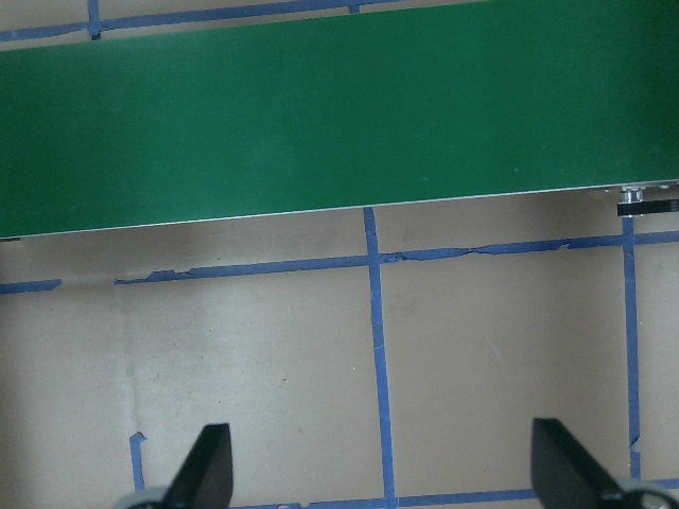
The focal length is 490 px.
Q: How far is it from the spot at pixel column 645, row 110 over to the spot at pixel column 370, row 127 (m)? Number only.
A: 0.216
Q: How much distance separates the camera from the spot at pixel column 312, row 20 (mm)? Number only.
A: 388
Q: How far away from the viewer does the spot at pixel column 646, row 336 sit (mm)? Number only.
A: 474
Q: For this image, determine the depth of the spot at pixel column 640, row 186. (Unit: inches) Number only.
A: 15.6
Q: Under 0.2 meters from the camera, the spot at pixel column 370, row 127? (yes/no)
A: No
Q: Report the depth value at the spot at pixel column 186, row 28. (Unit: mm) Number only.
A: 465
